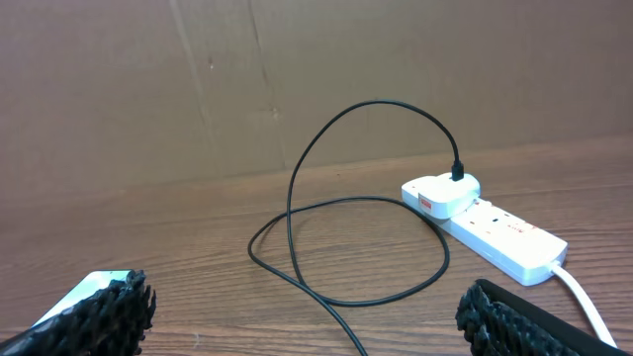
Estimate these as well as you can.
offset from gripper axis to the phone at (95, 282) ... left: 29 centimeters / down: 23 centimeters
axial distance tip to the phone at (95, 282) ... 25 centimeters
